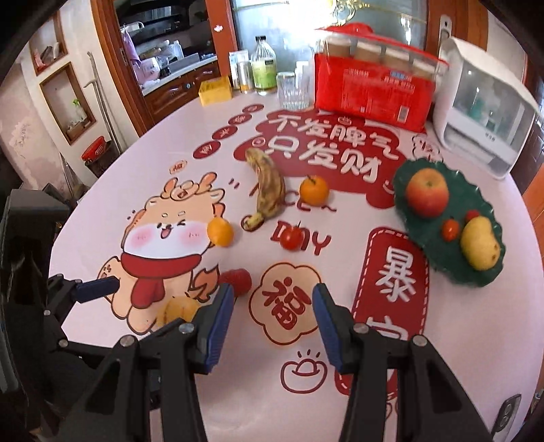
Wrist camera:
What is the depth value of pixel (305, 224)?
(A) 10.3 inches
(B) 4.8 inches
(C) 2.3 inches
Answer: A
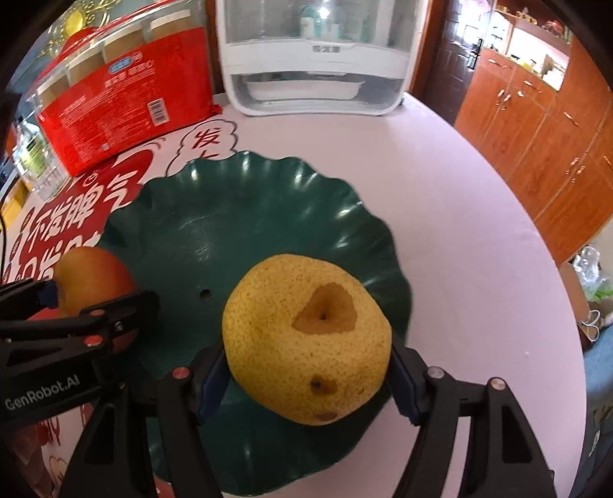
What is the depth value of the yellow speckled pear at (302, 337)?
(A) 2.8 inches
(B) 1.6 inches
(C) 0.5 inches
(D) 0.9 inches
Answer: A
